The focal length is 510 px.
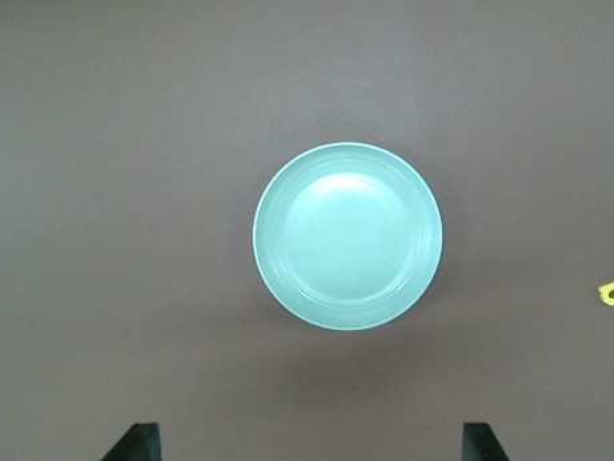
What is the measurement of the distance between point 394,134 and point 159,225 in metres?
0.273

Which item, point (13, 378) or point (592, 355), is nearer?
point (592, 355)

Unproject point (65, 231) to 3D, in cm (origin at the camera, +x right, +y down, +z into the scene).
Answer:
(-26.3, 0.1, 57.9)

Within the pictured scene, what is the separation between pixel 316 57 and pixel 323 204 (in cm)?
15.5

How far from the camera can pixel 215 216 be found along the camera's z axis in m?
0.566

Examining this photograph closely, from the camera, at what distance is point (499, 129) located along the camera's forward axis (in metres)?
0.537

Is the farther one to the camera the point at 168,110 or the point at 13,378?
the point at 13,378

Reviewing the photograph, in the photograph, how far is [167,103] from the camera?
1.838 feet

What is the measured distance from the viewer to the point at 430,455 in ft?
1.869

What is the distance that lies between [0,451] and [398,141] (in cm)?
57.1

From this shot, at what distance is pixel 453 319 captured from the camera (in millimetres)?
556

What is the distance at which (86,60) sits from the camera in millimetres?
563

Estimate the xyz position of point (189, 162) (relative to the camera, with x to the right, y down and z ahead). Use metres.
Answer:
(-0.125, -0.073, 0.563)

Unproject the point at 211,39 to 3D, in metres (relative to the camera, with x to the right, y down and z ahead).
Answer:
(-0.100, -0.201, 0.551)

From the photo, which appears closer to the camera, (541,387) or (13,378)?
(541,387)

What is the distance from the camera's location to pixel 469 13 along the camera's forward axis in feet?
1.738

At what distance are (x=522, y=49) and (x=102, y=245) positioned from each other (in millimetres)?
499

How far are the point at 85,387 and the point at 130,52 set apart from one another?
0.372 metres

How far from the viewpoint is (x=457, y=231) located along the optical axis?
1.800 ft

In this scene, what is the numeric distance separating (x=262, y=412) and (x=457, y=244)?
0.288 m

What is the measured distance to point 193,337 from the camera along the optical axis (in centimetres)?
57.9
